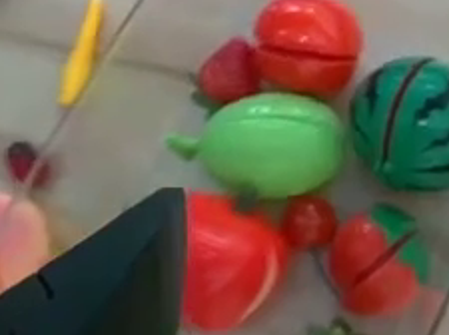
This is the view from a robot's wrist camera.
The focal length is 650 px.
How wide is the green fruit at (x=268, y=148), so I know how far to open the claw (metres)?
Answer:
0.045 m
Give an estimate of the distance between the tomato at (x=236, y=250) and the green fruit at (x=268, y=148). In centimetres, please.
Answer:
4.6 cm
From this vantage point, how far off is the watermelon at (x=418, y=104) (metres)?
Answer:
0.273 m
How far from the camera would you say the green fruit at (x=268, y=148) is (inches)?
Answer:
11.3 in
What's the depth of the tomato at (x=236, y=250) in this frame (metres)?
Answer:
0.272 m
